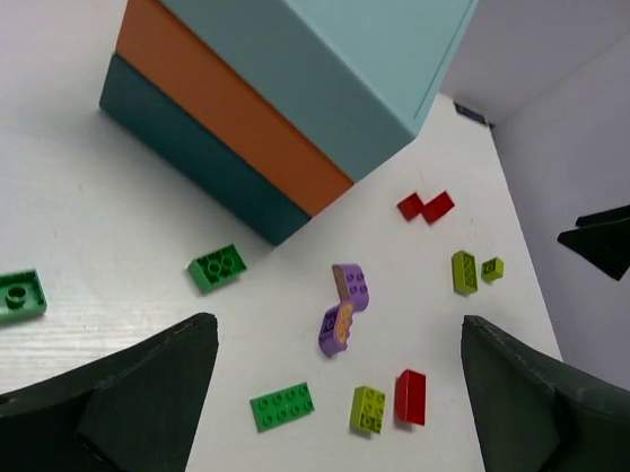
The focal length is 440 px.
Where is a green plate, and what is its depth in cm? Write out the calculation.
Pixel: (282, 405)
Edge pixels: (276, 390), (287, 423)
Size in the image = √((287 - 276)² + (423 - 390)²) = 35 px
Real size ≈ 3.3 cm
Depth = focal length × real size / size in the image = 440 × 3.3 / 35 = 41.5 cm
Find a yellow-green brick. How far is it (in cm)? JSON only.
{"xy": [368, 409], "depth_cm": 49.2}
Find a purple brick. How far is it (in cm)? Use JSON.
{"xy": [352, 283], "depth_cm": 54.4}
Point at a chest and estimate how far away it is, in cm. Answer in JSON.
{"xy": [260, 101], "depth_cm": 36.6}
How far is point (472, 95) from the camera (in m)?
0.93
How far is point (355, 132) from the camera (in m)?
0.36
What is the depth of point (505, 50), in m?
0.82
